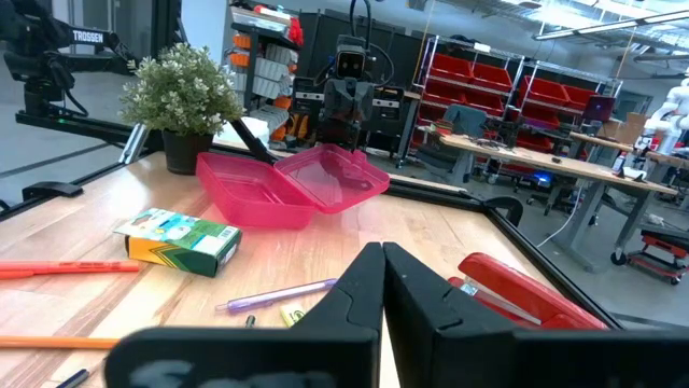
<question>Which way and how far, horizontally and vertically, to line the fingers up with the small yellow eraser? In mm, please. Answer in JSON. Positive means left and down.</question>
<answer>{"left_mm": 66, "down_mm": 171}</answer>
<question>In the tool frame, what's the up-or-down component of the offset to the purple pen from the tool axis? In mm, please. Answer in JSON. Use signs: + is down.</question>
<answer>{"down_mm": 169}</answer>
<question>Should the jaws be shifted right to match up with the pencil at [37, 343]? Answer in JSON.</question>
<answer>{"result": false}</answer>
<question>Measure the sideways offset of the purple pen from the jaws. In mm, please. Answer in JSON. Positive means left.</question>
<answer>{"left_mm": 93}</answer>
